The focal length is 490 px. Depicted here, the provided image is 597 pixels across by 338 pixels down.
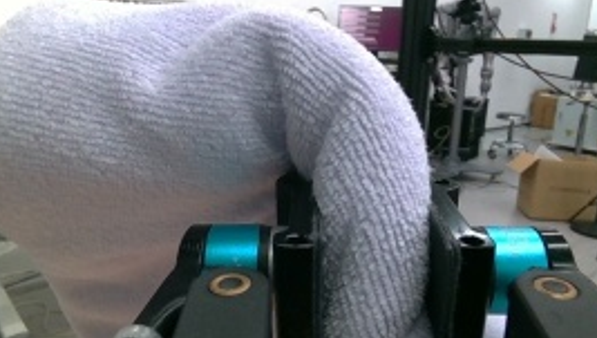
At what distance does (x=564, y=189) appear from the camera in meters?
2.768

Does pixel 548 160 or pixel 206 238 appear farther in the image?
pixel 548 160

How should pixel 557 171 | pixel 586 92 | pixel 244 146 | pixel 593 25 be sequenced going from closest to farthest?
pixel 244 146 < pixel 557 171 < pixel 586 92 < pixel 593 25

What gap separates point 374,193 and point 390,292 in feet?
0.057

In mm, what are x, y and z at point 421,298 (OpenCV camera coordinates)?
(22, 23, 85)

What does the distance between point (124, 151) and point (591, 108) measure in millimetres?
4265

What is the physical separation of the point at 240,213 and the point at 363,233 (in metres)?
0.037

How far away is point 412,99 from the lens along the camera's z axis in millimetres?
1588

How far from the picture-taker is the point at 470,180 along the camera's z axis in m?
3.617

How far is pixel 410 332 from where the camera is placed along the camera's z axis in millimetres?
84

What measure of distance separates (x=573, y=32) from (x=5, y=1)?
210.07 inches

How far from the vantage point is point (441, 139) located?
3926 mm

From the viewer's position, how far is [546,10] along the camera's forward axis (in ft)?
16.036

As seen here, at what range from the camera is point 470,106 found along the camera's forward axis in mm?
4155

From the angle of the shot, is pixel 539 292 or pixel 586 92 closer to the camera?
pixel 539 292

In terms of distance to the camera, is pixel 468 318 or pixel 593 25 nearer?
pixel 468 318

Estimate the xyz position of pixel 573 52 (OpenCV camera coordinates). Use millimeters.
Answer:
(680, -287, 1180)

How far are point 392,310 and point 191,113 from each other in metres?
0.054

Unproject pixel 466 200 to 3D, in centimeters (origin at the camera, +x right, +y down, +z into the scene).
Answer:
(111.2, 20.9, 317.2)

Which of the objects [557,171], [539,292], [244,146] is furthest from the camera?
[557,171]

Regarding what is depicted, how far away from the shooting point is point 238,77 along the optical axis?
0.097 meters

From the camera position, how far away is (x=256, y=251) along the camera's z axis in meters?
0.084

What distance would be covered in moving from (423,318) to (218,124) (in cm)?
5.4
